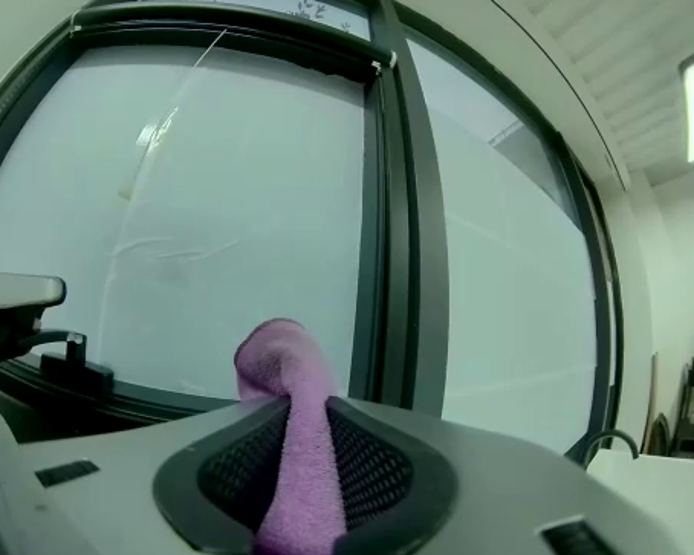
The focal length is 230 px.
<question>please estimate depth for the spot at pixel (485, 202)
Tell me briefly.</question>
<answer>Roughly 58.0 centimeters.</answer>
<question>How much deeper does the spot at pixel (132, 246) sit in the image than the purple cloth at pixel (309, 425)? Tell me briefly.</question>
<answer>by 16.6 centimeters</answer>
